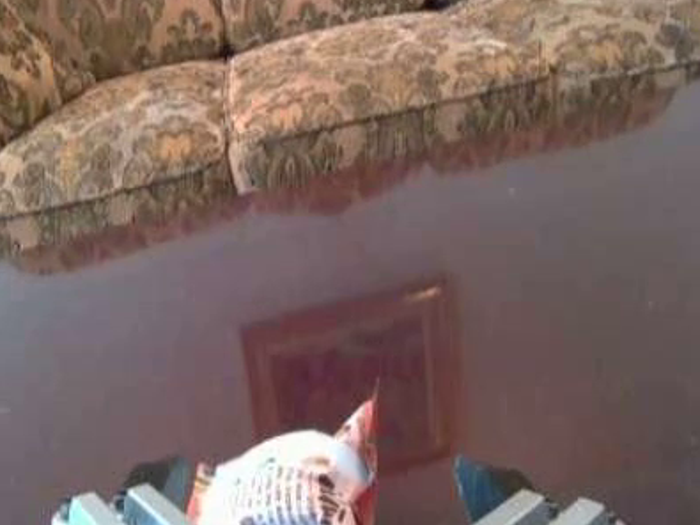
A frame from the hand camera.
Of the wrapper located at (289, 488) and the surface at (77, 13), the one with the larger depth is the surface at (77, 13).
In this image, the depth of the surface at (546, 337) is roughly 0.368 m.
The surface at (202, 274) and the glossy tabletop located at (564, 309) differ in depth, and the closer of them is the glossy tabletop located at (564, 309).
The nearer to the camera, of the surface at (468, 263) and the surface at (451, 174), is the surface at (468, 263).
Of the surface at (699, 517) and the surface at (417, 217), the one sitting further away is the surface at (417, 217).
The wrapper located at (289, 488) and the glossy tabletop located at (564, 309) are 0.238 m apart.
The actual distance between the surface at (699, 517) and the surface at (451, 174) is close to 0.346 m.
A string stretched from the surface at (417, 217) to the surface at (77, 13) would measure 1.207 m.
